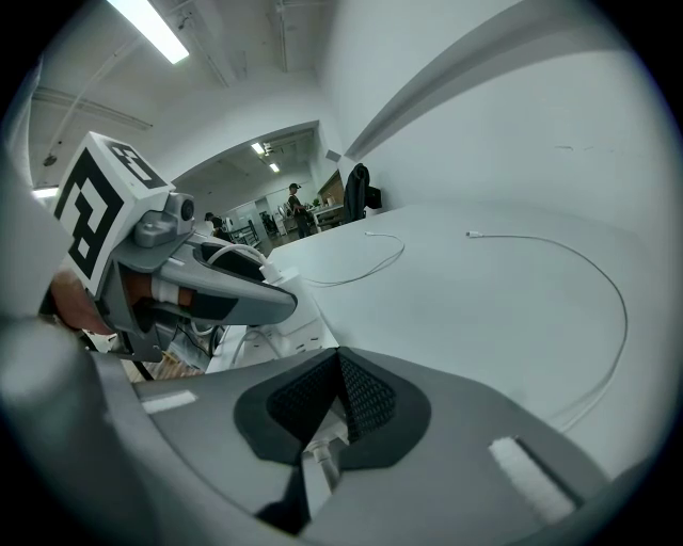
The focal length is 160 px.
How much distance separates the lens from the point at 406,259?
29.0 centimetres

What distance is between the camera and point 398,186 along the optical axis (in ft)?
4.811

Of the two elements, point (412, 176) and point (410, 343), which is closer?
point (410, 343)

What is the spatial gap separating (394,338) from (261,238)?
559.8 centimetres

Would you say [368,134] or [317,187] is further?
[317,187]

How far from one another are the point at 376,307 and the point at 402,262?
12.5 centimetres

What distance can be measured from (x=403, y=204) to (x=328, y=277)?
1.511 metres

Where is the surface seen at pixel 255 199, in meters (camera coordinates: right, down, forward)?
(-2.753, -2.181, 4.426)

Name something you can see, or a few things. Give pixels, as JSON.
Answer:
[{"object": "strip", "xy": [303, 332]}]

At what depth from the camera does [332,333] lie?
177 millimetres

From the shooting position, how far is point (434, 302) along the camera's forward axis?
17.2 centimetres

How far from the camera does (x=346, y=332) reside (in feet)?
0.567

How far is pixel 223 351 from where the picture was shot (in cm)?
17.8

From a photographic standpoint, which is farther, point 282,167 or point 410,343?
point 282,167

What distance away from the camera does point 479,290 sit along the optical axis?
0.524 feet

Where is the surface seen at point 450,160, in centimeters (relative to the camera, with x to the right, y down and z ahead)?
(67.5, -68.4, 77.5)

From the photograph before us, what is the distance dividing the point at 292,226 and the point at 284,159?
2.168 meters

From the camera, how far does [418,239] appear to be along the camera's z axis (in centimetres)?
36.4
